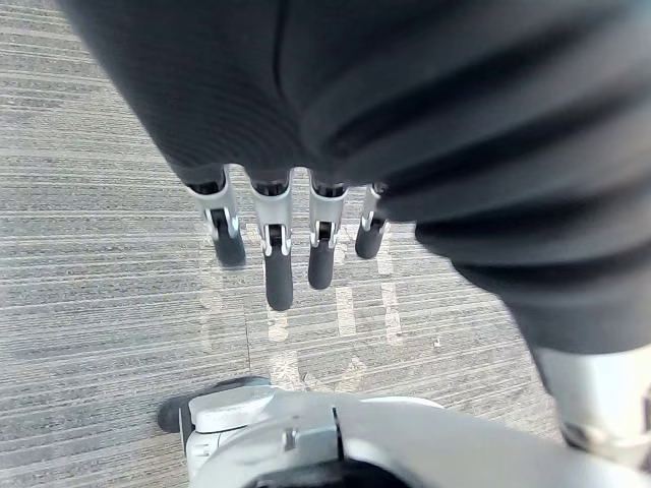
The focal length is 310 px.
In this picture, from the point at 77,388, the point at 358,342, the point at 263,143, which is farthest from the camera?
the point at 358,342

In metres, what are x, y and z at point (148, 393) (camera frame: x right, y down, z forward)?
(-0.314, 0.238, 0.522)

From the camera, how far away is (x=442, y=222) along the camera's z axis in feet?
0.24

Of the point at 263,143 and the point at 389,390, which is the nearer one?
the point at 263,143

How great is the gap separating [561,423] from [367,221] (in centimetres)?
10.3

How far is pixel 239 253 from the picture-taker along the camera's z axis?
0.501 ft

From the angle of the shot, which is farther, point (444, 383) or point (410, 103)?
point (444, 383)

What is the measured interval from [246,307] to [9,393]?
0.37 m

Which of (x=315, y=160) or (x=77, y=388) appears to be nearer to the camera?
(x=315, y=160)

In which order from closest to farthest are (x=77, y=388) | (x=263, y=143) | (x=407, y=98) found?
(x=407, y=98)
(x=263, y=143)
(x=77, y=388)

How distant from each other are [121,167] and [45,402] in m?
0.41

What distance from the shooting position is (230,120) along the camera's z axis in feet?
0.24

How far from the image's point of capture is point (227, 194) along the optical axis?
4.66 inches

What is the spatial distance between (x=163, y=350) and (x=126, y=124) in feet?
1.42

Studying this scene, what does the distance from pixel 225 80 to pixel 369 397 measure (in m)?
0.71

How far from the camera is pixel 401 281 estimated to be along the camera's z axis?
76.0 centimetres

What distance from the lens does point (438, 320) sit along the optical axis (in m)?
0.78

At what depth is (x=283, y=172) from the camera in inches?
3.72

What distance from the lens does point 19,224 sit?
19.90 inches

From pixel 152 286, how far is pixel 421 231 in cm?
60.0

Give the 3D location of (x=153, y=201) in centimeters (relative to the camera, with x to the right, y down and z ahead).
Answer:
(-34.4, -9.8, 58.8)

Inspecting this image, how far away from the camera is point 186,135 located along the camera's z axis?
7.7 cm

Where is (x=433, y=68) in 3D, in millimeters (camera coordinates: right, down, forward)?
(16, -30, 50)
